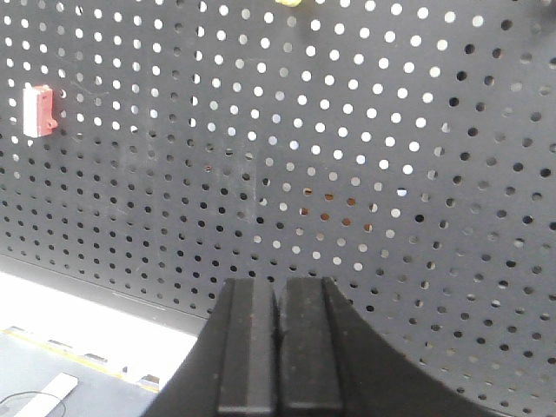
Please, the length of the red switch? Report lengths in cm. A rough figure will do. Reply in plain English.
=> Physically, the red switch is about 4 centimetres in length.
